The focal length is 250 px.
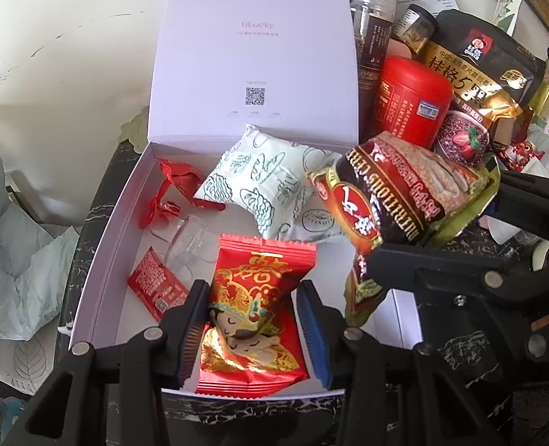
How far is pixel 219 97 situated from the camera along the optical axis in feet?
0.749

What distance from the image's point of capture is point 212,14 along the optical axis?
0.205 metres

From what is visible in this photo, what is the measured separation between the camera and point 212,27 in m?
0.209

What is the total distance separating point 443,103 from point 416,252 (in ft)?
0.888

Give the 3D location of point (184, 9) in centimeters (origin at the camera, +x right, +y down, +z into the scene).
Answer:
(-9.9, -25.0, 19.9)

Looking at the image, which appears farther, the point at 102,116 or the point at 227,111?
the point at 102,116

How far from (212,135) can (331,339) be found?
0.221 m

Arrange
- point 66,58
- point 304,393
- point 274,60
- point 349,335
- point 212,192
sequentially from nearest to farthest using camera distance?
point 349,335 < point 304,393 < point 212,192 < point 274,60 < point 66,58

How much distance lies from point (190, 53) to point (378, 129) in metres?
0.250

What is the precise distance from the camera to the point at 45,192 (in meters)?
0.484

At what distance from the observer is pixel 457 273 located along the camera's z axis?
0.069 metres

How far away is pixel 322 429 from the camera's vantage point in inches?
5.40

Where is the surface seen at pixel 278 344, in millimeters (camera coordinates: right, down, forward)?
(2, 49, 94)

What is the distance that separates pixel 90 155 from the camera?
44.9cm

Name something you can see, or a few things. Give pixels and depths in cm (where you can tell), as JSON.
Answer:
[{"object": "open white box", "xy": [106, 251], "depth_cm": 15.8}, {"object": "red canister", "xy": [413, 100], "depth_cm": 23.9}, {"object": "red snack packet", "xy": [251, 316], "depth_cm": 9.8}, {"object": "black oat bag", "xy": [478, 67]}, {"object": "small red sachet", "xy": [153, 284], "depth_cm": 17.8}, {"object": "white patterned pouch", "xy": [262, 177], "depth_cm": 17.0}]

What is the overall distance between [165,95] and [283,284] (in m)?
0.230

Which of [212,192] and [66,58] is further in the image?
[66,58]

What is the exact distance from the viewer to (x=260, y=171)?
0.565ft
